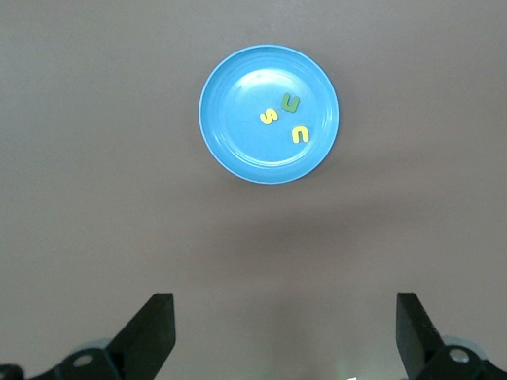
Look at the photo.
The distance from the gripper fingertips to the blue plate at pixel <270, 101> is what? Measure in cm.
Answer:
The gap is 41.2 cm.
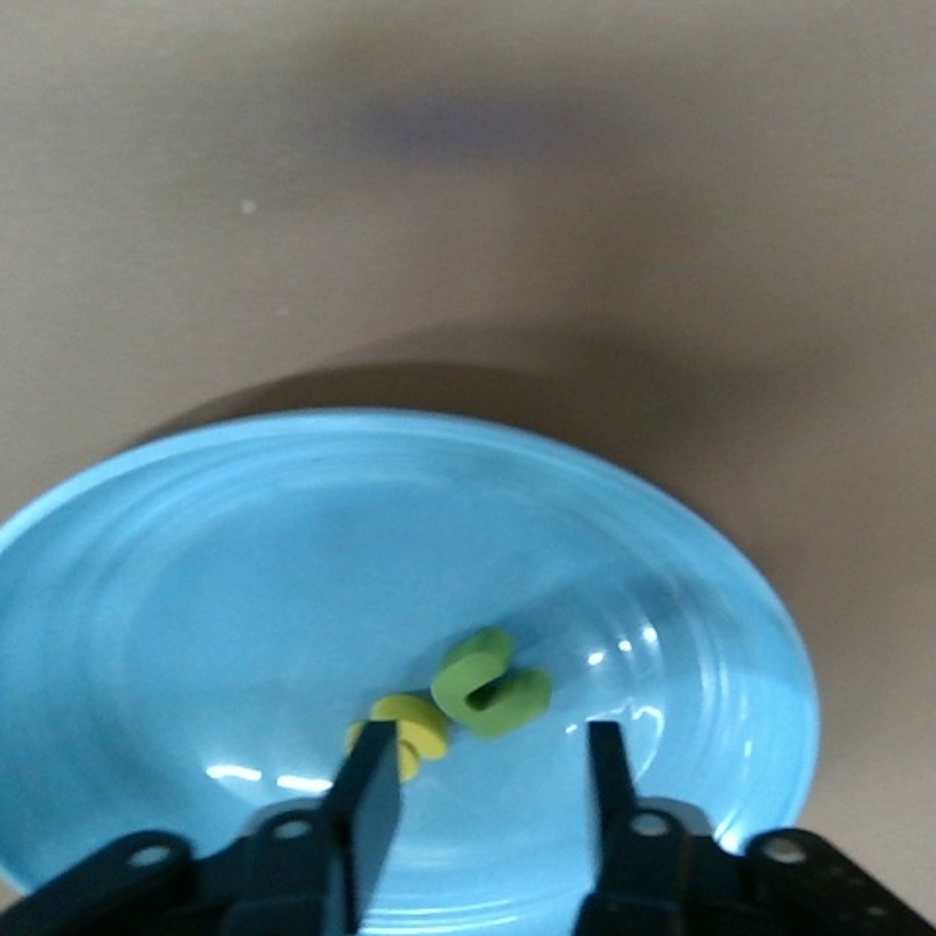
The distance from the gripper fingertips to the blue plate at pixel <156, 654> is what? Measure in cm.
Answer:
The gap is 8.1 cm.
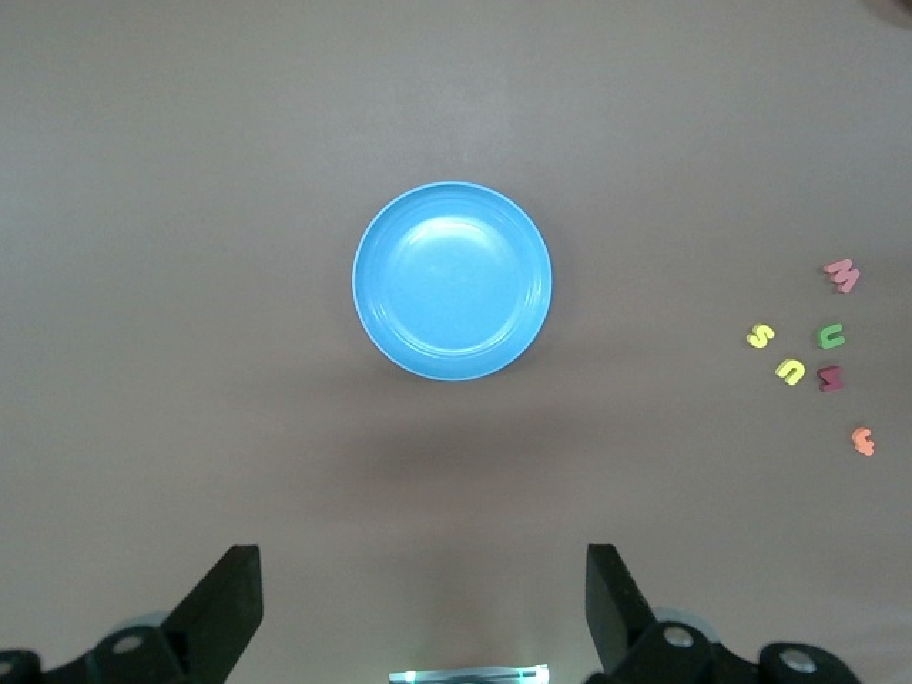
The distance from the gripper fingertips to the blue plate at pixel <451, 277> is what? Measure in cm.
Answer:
The gap is 42.1 cm.
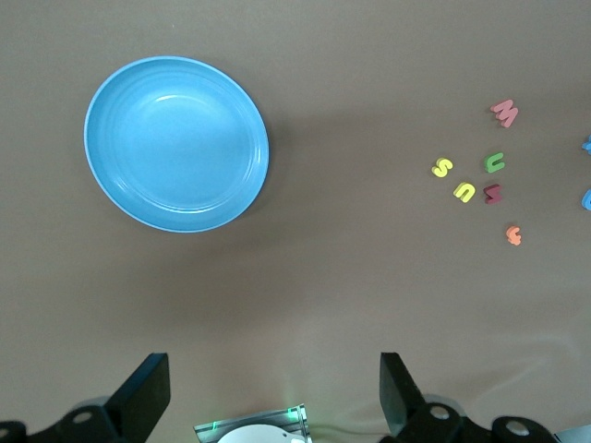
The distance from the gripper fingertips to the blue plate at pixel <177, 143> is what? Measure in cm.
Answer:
The gap is 31.9 cm.
